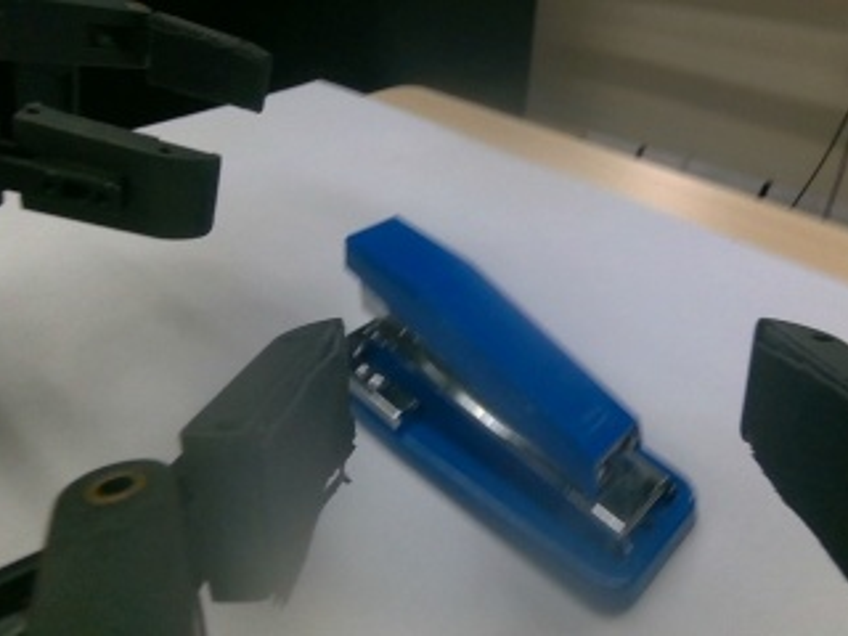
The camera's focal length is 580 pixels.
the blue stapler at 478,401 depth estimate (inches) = 7.1
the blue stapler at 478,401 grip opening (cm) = 5.7
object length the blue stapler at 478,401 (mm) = 118
